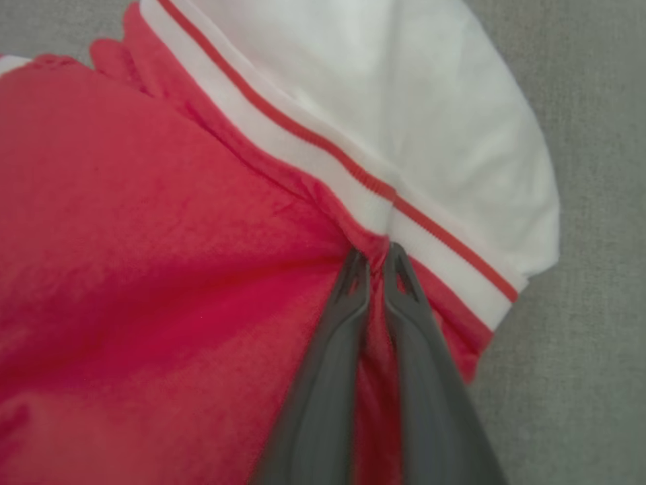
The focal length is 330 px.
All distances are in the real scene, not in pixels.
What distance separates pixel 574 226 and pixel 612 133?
0.158 ft

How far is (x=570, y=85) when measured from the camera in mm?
121

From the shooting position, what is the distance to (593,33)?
0.13 meters

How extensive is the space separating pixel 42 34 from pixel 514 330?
0.20m

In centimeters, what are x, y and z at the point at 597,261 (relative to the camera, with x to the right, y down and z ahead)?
(10.2, 0.7, 11.0)

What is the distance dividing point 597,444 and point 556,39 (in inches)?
6.28

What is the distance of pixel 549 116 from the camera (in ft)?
0.39

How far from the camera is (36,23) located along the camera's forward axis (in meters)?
0.13

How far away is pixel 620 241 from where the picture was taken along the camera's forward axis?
111 mm

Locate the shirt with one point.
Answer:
[103, 236]

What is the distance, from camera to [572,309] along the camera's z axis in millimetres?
106

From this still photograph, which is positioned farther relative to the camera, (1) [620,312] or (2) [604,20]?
(2) [604,20]

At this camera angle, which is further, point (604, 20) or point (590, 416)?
point (604, 20)

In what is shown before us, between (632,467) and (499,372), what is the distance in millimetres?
62

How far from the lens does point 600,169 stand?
0.12m

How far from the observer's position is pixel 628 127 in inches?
4.72

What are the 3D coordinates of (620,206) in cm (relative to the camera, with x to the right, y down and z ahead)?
(11.7, -1.4, 11.4)
